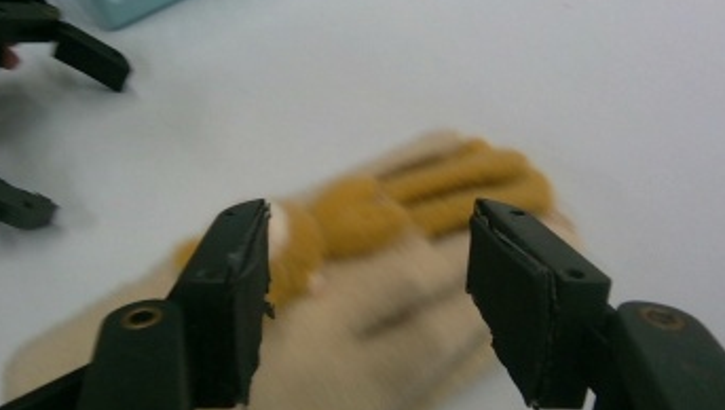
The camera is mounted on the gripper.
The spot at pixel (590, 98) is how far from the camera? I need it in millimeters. I'd estimate 241 millimeters.
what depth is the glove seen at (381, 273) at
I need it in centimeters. I'd say 17.1 centimeters.
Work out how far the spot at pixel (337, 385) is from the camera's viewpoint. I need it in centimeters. That's 15.3 centimeters.
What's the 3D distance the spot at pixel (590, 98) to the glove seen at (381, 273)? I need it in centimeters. Around 15.2 centimeters, point to point.
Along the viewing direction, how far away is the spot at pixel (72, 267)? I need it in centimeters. Close to 19.7 centimeters.
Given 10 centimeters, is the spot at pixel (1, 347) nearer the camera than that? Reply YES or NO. NO
